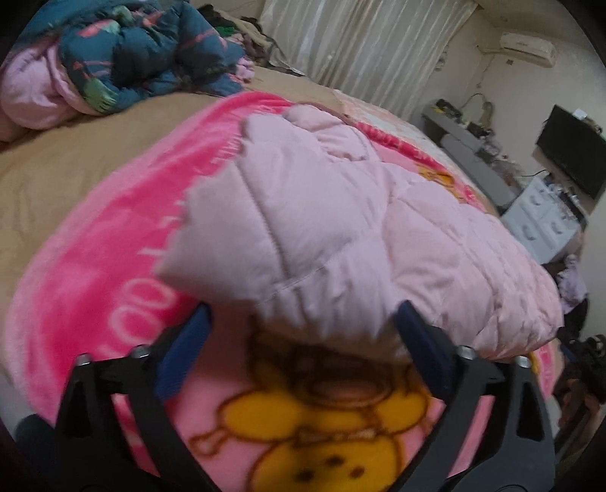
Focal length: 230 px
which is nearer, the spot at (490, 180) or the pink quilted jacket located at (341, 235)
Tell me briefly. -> The pink quilted jacket located at (341, 235) is closest.
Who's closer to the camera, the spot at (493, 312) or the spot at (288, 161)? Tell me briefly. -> Closer: the spot at (288, 161)
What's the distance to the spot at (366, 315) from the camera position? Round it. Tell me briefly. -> The depth is 11 cm.
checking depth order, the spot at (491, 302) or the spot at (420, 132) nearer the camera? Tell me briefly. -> I'd say the spot at (491, 302).
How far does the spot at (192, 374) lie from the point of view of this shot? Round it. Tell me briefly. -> Around 13 cm.
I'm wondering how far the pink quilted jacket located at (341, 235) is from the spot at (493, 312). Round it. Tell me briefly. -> I'd say 17 cm.
